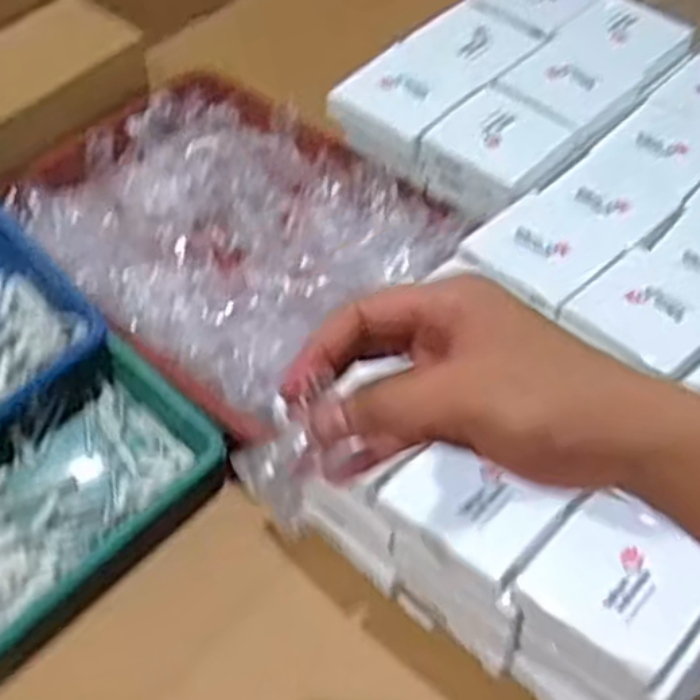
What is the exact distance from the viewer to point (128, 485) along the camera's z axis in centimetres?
66.0

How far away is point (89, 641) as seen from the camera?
595 millimetres

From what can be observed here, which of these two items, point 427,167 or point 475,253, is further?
point 427,167

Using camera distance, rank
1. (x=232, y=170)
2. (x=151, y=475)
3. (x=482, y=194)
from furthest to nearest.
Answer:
(x=232, y=170) → (x=482, y=194) → (x=151, y=475)

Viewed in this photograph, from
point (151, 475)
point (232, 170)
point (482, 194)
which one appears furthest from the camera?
point (232, 170)

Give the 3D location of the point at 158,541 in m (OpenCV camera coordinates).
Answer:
(-0.125, 0.125, 0.632)

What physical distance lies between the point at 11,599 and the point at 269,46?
32.03 inches

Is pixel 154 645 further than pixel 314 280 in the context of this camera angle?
No

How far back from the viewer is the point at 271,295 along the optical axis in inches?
30.39

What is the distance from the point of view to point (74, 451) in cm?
67.0

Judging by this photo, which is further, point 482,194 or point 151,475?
point 482,194

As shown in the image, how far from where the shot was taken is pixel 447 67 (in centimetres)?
81.0

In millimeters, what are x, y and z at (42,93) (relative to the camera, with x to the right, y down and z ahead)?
(-247, -203, 816)

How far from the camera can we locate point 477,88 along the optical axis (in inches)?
31.37

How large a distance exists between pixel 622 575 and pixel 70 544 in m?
0.343

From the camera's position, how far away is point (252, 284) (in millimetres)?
786

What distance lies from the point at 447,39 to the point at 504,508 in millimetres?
439

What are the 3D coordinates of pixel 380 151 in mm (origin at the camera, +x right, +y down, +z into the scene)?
(23, -151, 787)

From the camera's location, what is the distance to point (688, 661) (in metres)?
0.505

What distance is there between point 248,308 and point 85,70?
0.810 feet

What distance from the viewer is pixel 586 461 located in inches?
15.52

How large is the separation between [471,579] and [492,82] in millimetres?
422

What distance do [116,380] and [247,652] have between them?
0.221 metres
